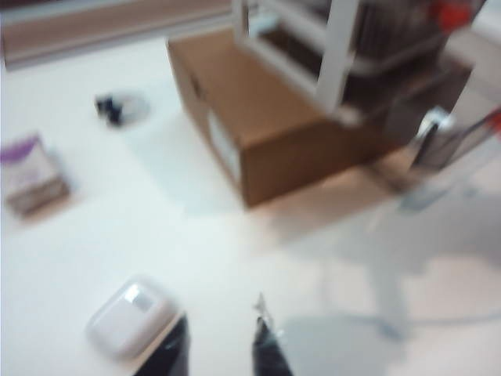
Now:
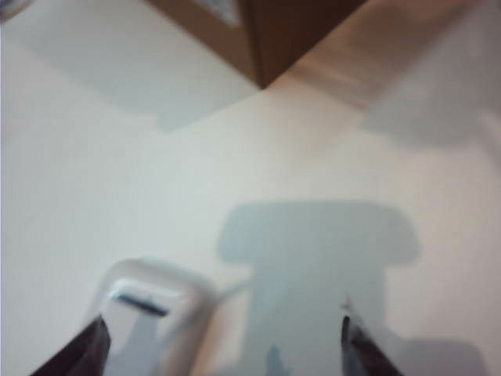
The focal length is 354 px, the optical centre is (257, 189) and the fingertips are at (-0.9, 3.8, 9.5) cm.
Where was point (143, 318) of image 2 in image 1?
[134, 310]
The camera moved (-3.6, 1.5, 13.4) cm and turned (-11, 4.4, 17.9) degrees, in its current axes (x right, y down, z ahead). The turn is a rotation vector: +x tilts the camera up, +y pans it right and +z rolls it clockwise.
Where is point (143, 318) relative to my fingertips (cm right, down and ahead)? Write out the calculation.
In image 1: (134, 310)
Lens distortion: small
Without the rotation = (134, 310) rotated by (11, -4.4, -17.9) degrees = (143, 275)
Parallax in y = 275 - 318 = -43 px
Pixels from centre = 275 - 189 = 86 px
Depth = (focal length · move down - pixels from centre · move ahead) / parallax = (354 · 1.5 - 86 · 13.4) / (-43) = (531 - 1152.4) / (-43) = -621.4 / (-43) = 14.5 cm
Right of the camera = (x - centre x) · depth / focal length = (143 - 257) · 14.5 / 354 = -4.7 cm
Down from the camera = (y - centre y) · depth / focal length = (318 - 189) · 14.5 / 354 = 5.3 cm
Offset = (right, down, depth) - fingertips = (-4.7, 5.3, 14.5) - (-0.9, 3.8, 9.5) = (-3.8, 1.5, 5.0) cm
Would the fingertips close on that exact spot? no
